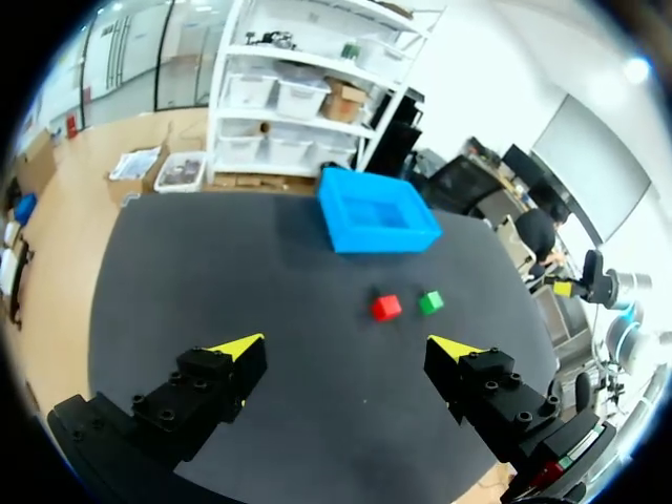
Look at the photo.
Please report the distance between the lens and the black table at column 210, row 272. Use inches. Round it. 11 in.
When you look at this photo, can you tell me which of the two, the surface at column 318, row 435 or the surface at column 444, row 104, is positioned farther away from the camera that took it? The surface at column 444, row 104.
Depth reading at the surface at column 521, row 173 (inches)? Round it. 82 in.
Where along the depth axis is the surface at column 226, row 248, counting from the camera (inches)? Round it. 12 in.
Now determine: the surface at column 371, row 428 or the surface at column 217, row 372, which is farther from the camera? The surface at column 371, row 428.
